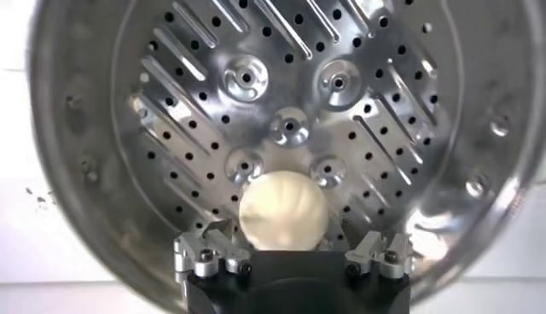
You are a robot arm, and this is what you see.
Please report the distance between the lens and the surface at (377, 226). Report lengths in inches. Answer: 10.4 inches.
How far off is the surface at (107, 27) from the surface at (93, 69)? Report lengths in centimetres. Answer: 2.8 centimetres.
